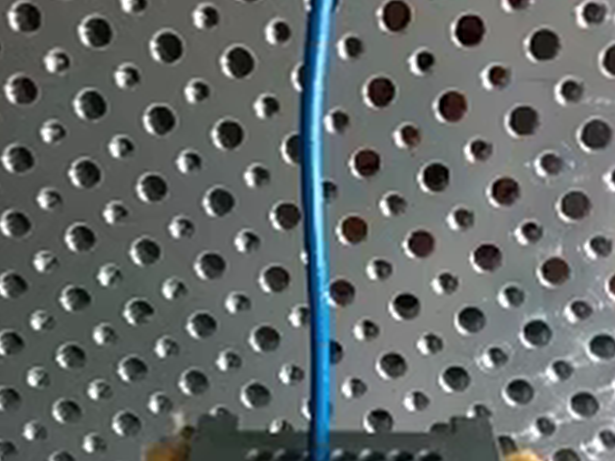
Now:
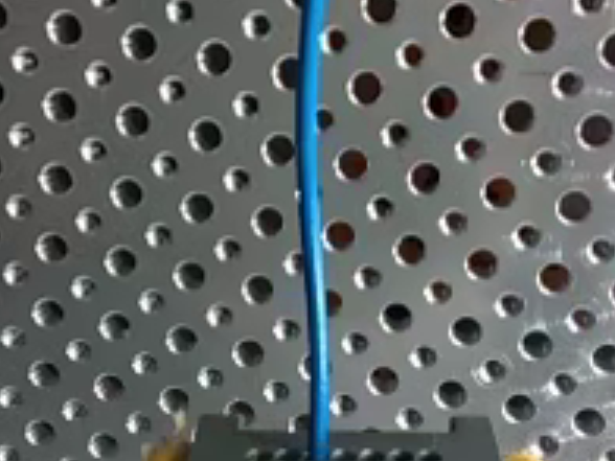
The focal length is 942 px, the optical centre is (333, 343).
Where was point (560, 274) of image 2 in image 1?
[559, 267]
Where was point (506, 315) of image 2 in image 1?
[509, 305]
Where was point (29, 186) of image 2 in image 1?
[59, 180]
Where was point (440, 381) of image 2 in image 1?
[446, 366]
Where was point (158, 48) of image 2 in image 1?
[184, 52]
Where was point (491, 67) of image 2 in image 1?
[498, 74]
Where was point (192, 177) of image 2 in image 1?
[215, 173]
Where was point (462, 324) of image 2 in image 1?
[467, 313]
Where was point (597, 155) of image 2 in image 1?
[597, 157]
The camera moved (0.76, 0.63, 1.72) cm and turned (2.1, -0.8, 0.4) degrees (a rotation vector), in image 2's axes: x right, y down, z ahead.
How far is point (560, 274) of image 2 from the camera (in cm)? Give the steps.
In image 1: (559, 267)
Lens distortion: small
Without the rotation = (559, 267) rotated by (-2.1, 0.8, -0.4) degrees = (572, 300)
Shift in y = 300 − 274 = 26 px
Pixels from centre = 300 − 343 = -43 px
Depth = (focal length × move down − pixels from centre × move ahead) ÷ shift = (942 × 0.63 − (-43) × 1.72) ÷ 26 = (593.46 − (-73.96)) ÷ 26 = 667.42 ÷ 26 = 25.7 cm
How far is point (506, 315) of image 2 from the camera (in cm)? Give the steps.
In image 1: (509, 305)
Lens distortion: small
Without the rotation = (509, 305) rotated by (-2.1, 0.8, -0.4) degrees = (522, 338)
Shift in y = 338 − 315 = 23 px
Pixels from centre = 338 − 343 = -5 px
Depth = (focal length × move down − pixels from centre × move ahead) ÷ shift = (942 × 0.63 − (-5) × 1.72) ÷ 23 = (593.46 − (-8.6)) ÷ 23 = 602.06 ÷ 23 = 26.2 cm
